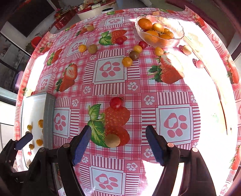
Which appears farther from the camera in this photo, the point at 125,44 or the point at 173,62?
the point at 125,44

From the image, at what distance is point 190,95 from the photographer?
14.3 centimetres

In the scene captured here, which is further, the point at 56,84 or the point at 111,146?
the point at 56,84

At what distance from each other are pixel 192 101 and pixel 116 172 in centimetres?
20.1

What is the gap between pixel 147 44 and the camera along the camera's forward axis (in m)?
0.19

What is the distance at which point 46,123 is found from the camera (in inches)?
6.79

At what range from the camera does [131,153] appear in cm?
14.5

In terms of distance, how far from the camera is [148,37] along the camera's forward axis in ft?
0.49

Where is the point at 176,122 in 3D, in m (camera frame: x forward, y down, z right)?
(0.139, 0.034, 0.104)

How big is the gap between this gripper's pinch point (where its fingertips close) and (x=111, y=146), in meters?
0.04

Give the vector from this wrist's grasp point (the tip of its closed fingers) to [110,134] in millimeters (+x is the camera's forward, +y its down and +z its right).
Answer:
(18, 16, -15)

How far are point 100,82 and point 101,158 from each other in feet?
0.51

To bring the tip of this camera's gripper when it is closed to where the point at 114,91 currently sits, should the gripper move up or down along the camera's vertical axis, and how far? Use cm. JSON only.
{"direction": "up", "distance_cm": 5.9}

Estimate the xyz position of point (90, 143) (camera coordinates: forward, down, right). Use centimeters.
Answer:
(16.5, 7.9, -5.5)

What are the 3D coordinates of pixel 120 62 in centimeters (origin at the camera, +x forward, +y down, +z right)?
(19.4, -9.0, 0.5)

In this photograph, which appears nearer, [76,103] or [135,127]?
[135,127]

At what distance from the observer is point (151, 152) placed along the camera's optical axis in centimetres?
13.8

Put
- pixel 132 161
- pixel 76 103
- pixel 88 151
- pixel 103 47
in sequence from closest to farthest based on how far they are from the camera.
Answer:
pixel 132 161
pixel 88 151
pixel 76 103
pixel 103 47

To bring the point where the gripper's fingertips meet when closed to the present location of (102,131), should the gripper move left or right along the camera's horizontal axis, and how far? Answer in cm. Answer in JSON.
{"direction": "left", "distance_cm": 3.1}

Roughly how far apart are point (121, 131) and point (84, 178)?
0.15 m

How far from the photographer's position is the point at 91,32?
0.853 ft

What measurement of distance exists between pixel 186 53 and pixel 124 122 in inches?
8.68

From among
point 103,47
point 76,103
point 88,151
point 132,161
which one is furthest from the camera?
point 103,47

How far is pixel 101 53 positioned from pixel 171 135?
0.25 m

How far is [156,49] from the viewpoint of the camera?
16.5 cm

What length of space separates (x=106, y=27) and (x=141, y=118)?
318 millimetres

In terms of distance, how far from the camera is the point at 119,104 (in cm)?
15.7
